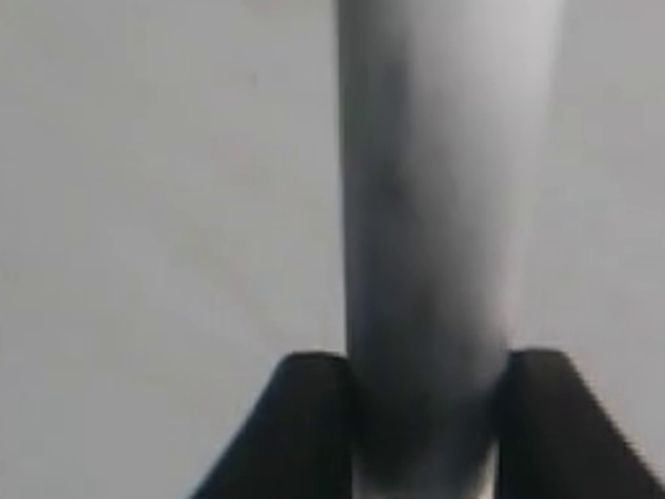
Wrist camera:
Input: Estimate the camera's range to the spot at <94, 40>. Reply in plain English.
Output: I'd say 13.2 in.
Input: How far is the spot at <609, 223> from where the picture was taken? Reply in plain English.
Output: Its depth is about 12.7 in.
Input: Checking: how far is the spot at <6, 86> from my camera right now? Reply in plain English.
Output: Somewhere near 13.4 in.
